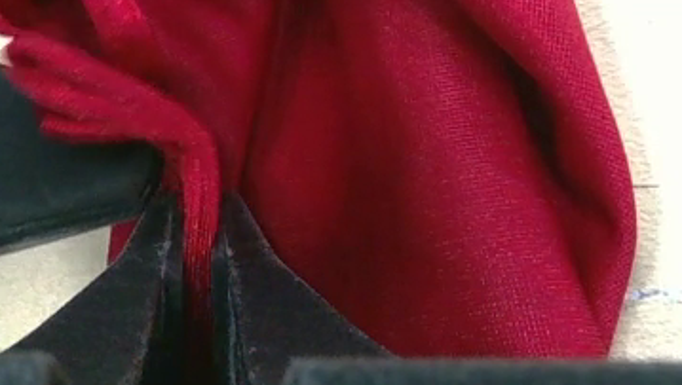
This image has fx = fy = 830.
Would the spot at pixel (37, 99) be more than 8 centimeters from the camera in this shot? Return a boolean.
True
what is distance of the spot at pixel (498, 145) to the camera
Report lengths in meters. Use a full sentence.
The spot at pixel (498, 145) is at a depth of 0.121 meters.
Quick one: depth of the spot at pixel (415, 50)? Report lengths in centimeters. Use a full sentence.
The distance from the camera to the spot at pixel (415, 50) is 12.3 centimeters.
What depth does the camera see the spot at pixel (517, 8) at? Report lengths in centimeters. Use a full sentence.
From the lens, the spot at pixel (517, 8) is about 11.5 centimeters away.
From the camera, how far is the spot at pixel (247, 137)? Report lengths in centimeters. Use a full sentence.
Looking through the camera, the spot at pixel (247, 137) is about 13.6 centimeters away.
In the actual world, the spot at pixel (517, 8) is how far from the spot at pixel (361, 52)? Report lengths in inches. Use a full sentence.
The spot at pixel (517, 8) and the spot at pixel (361, 52) are 1.0 inches apart.
